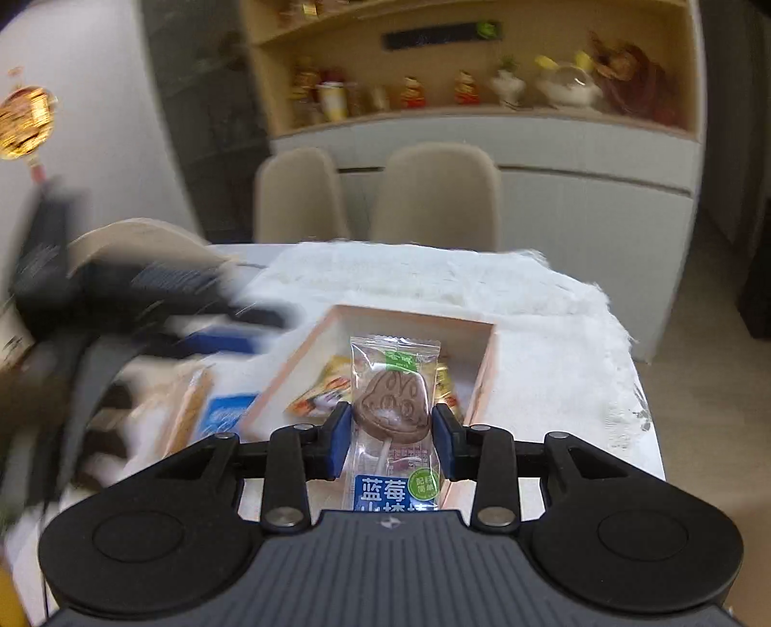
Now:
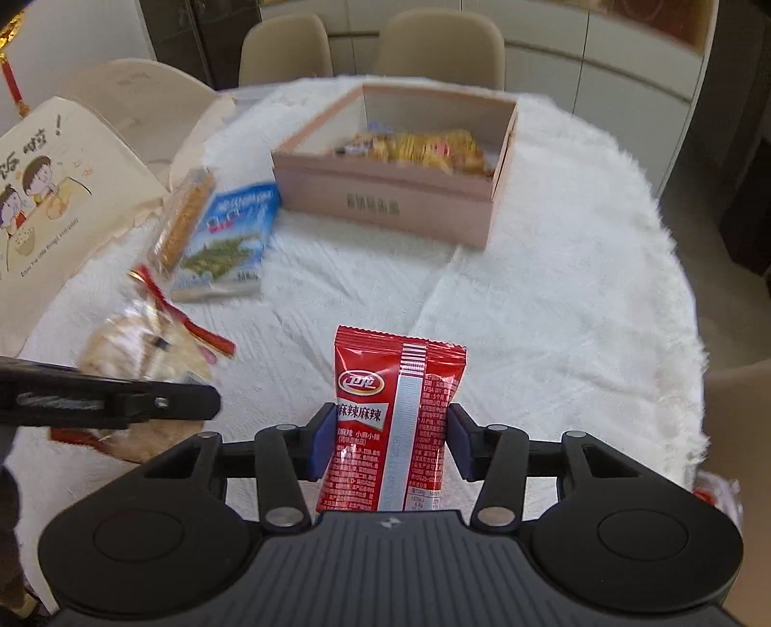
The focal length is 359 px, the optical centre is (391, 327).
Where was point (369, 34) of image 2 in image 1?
[375, 169]
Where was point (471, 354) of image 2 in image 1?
hidden
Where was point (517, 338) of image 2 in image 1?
hidden
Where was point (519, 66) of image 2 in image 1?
[519, 191]
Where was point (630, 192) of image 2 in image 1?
[608, 376]
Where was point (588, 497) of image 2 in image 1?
on the gripper
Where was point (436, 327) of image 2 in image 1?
hidden
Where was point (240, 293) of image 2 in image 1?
hidden
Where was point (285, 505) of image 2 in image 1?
on the gripper
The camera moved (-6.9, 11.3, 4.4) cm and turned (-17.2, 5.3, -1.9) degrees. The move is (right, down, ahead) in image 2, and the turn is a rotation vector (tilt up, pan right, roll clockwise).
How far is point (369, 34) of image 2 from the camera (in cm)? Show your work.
Same point in image 1: (375, 169)
Lens distortion: too large to triangulate
Estimated depth ≈ 96.2 cm
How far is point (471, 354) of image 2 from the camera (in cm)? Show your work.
Same point in image 1: hidden, so can't triangulate
Estimated depth ≈ 23.4 cm
